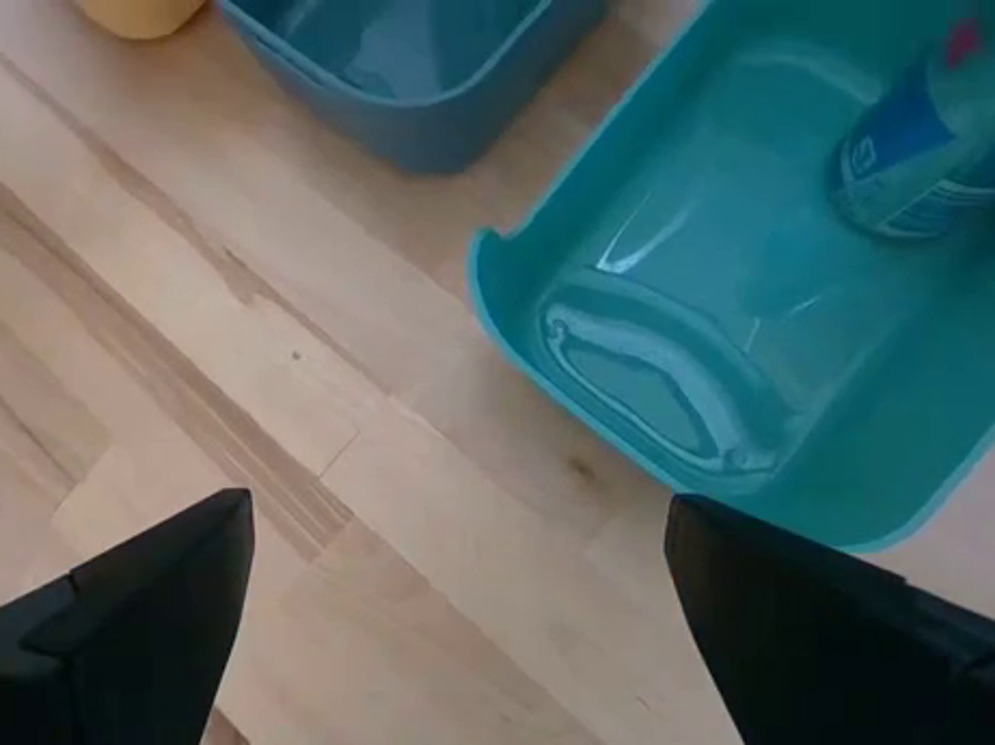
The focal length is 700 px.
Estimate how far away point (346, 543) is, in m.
0.281
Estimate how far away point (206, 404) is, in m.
0.301
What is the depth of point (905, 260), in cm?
26.3
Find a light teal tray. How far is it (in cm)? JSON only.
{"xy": [806, 363], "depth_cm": 26.3}
